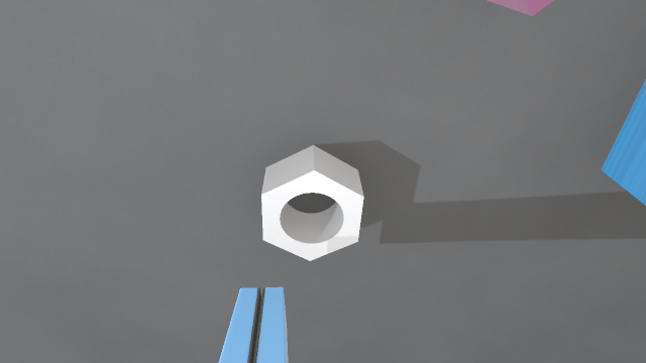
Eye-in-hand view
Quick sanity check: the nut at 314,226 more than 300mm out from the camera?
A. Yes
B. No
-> B. No
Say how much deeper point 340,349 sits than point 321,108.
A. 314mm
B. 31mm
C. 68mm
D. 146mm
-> C. 68mm
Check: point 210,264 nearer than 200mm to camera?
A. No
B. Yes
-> B. Yes
